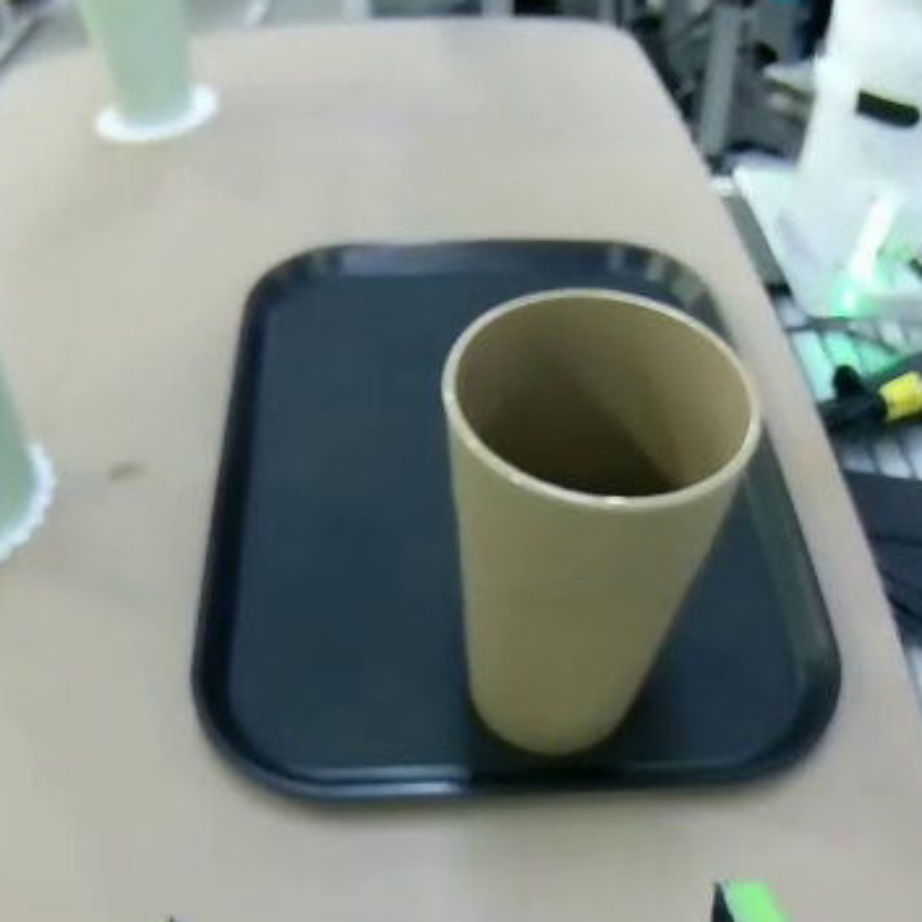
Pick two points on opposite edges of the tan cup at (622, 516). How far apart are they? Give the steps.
Real size ≈ 7.5 cm
Opposite edges: (460, 531), (728, 507)
Size in pixels = √((728 - 460)² + (531 - 507)²) = 269 px
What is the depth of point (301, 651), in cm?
39.0
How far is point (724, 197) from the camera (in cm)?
80.6
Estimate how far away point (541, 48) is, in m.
0.74
